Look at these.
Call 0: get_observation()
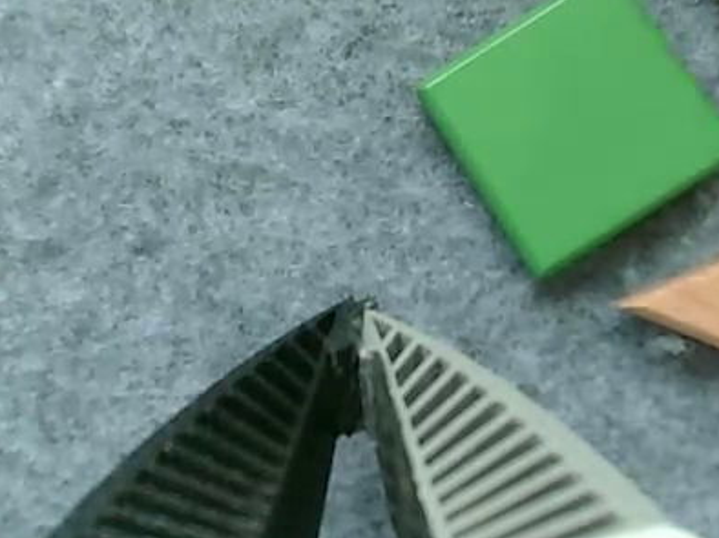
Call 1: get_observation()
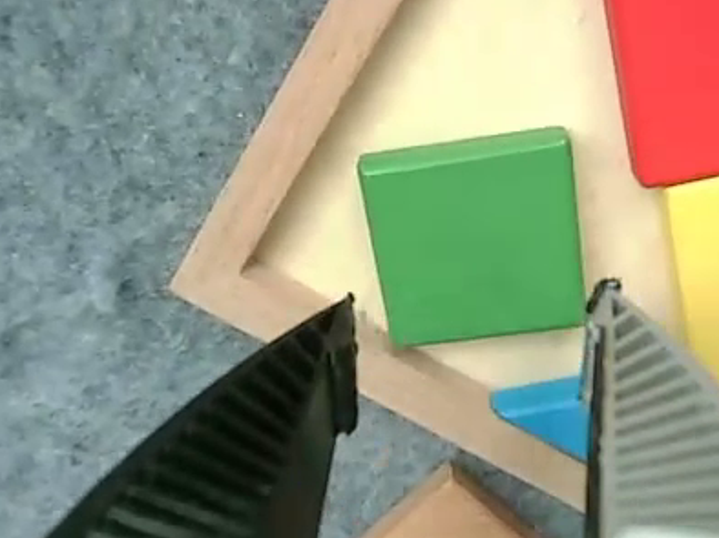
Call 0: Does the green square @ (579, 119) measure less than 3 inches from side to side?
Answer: Yes
